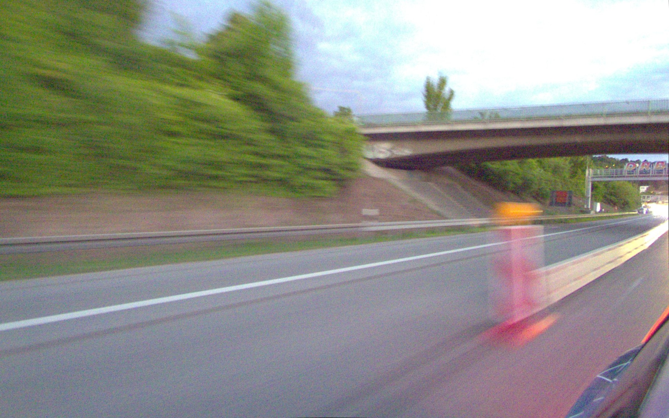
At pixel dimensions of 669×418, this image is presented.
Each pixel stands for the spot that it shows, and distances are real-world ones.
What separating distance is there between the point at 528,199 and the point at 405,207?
30961mm

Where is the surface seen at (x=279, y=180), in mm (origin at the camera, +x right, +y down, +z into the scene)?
(-2652, -1252, 18311)

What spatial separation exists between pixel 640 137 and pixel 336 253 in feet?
86.4

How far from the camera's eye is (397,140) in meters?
29.6

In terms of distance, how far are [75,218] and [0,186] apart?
2167 millimetres

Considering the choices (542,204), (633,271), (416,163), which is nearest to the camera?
(633,271)

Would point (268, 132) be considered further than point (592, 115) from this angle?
No

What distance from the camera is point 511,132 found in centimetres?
2670

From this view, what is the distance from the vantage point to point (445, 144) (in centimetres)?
2838

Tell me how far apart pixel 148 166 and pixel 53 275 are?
6066 mm

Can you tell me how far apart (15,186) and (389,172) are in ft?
87.5

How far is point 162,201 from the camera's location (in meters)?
13.7

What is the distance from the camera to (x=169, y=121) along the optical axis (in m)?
14.4

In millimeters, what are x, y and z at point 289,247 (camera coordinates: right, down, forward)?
(-1409, 1394, 11932)

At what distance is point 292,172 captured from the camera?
20.2 m

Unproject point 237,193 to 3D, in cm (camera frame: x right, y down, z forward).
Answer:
(-433, -54, 1619)

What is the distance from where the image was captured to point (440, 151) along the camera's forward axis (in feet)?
95.1

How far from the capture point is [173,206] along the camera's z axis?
45.0ft

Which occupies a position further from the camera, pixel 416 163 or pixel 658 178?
pixel 658 178

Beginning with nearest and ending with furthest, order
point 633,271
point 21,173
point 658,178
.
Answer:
point 633,271 → point 21,173 → point 658,178

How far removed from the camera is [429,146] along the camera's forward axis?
94.4 ft

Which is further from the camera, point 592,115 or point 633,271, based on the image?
point 592,115

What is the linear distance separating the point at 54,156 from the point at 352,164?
13.0 m
